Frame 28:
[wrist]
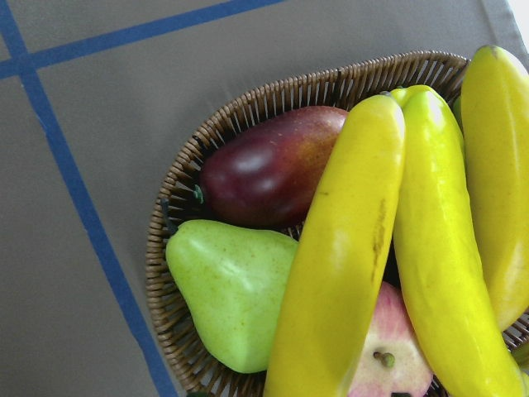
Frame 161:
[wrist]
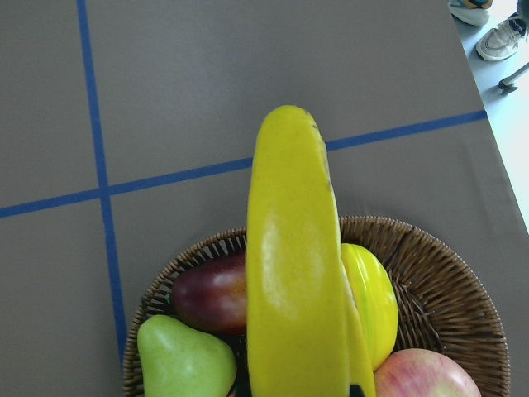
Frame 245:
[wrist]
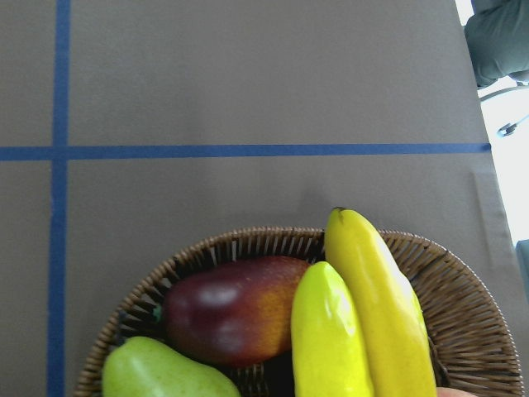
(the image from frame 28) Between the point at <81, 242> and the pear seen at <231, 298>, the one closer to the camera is the pear seen at <231, 298>.
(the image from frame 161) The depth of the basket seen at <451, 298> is 35 centimeters.
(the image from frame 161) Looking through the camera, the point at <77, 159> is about 40 centimeters away.
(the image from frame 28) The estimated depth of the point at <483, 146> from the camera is 21 centimeters.
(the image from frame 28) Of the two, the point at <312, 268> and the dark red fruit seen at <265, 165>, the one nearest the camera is the point at <312, 268>.
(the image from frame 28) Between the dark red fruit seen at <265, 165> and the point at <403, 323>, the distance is 11 centimeters.
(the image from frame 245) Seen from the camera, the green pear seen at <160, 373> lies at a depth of 20 centimeters.
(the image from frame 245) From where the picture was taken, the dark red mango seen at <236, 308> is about 21 centimeters away.
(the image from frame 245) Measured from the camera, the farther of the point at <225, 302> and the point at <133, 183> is the point at <133, 183>.
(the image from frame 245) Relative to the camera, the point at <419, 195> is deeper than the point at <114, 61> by 6 centimeters.
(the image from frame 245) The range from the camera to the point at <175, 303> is 22 centimeters.
